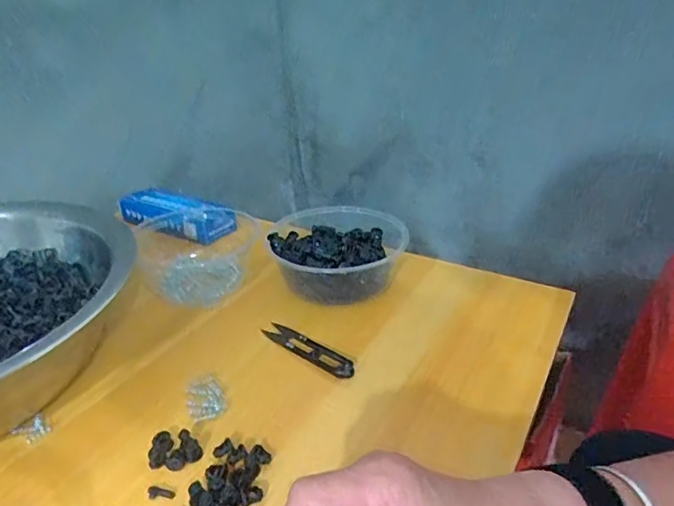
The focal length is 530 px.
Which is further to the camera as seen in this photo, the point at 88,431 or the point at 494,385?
the point at 494,385

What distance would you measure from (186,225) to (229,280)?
126 mm

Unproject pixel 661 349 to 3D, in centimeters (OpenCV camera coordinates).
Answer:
(32.1, 9.5, 51.9)

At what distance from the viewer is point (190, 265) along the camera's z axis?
556mm

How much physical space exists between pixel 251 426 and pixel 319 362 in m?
0.080

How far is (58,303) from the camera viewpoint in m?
0.484

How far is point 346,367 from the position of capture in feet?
1.388

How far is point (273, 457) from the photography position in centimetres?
35.7

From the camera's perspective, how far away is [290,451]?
1.191 feet

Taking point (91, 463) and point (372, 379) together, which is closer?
point (91, 463)

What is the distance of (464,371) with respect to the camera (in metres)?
0.452

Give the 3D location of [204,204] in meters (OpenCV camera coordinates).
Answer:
(-0.165, -0.060, 0.653)

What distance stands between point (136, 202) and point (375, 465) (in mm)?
558

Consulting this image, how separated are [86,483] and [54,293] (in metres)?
0.215

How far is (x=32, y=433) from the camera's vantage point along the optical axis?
37.4 centimetres

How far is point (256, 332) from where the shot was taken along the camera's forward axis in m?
0.485

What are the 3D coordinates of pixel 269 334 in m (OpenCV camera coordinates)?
(-0.062, 0.074, 0.478)

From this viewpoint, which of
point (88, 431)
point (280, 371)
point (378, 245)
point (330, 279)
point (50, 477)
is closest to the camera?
point (50, 477)

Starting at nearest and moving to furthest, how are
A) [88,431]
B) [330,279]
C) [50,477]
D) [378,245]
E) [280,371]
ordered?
[50,477] → [88,431] → [280,371] → [330,279] → [378,245]

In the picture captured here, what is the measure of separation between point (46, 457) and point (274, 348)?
185 millimetres

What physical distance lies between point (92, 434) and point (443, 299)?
0.341 meters

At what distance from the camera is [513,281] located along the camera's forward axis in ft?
1.816

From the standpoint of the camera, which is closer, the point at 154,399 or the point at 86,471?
the point at 86,471
